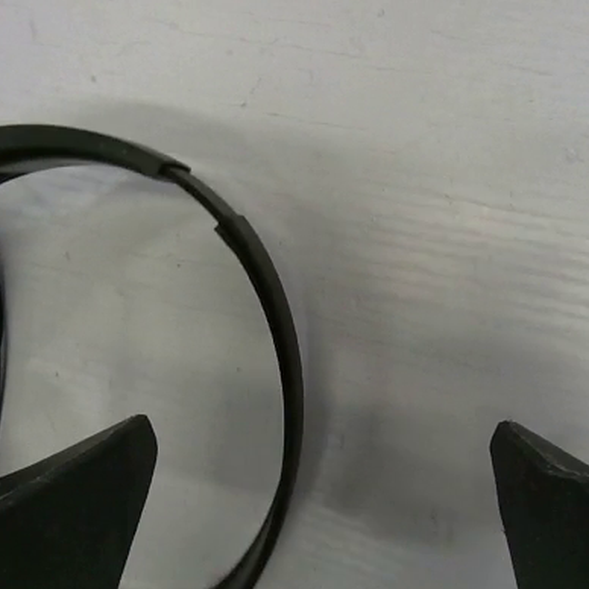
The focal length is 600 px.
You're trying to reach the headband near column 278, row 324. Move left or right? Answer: From what I can see, left.
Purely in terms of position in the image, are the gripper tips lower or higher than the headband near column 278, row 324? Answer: In the image, the gripper tips appear lower than the headband near column 278, row 324.
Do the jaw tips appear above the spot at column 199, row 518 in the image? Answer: Yes.
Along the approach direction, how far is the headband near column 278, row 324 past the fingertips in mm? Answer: About 38 mm along the axis.
